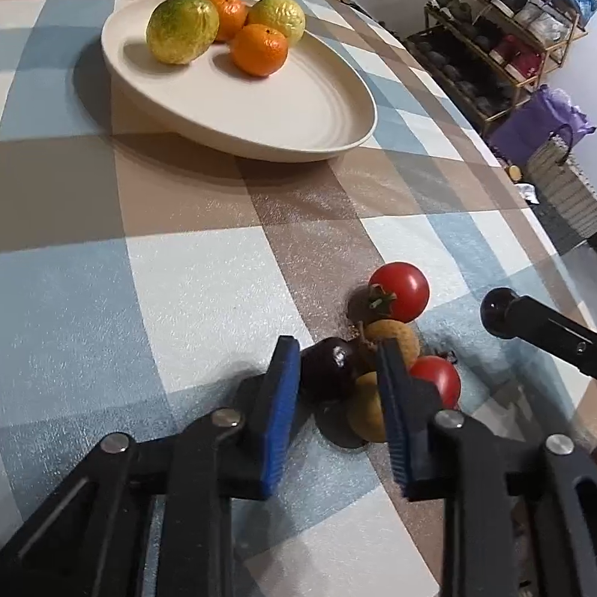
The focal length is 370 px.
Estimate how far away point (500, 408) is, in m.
0.19
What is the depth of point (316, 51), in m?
0.28
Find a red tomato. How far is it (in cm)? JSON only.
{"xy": [398, 285], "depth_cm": 16.5}
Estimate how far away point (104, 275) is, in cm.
11.9
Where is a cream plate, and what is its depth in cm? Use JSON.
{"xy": [315, 110], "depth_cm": 25.5}
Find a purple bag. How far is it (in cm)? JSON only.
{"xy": [548, 112], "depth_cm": 118.6}
